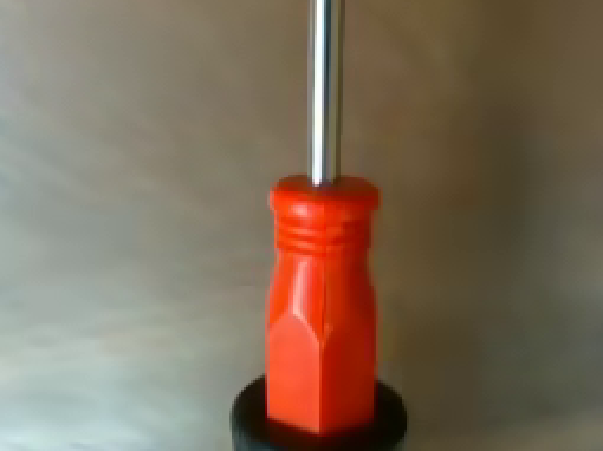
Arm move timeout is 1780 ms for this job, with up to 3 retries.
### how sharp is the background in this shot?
Blurry, no clear detail

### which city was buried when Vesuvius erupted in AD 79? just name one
Pompeii was buried by the eruption of Vesuvius in AD 79.

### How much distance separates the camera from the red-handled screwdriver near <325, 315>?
7.3 cm

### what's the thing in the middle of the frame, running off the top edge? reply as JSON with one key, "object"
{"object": "screwdriver"}

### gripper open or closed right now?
Can't tell, no gripper visible

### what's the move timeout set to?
The move timeout is set to 1780 ms.

